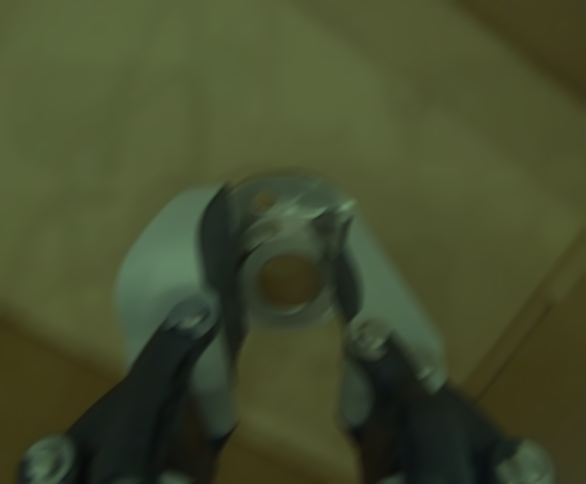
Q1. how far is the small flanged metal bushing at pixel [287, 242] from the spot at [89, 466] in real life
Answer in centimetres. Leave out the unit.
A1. 8.3

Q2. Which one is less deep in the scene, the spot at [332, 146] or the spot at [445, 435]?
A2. spot at [445, 435]

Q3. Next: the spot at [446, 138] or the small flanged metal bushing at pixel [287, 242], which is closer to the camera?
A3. small flanged metal bushing at pixel [287, 242]

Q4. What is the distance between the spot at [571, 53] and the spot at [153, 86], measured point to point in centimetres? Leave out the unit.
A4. 14.9

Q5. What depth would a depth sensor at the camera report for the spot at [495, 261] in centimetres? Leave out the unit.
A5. 19.0

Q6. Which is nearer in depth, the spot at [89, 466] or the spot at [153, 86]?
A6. spot at [89, 466]

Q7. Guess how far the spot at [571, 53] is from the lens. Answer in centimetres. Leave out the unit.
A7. 15.6

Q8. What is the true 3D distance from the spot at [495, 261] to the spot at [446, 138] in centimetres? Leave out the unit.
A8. 5.7

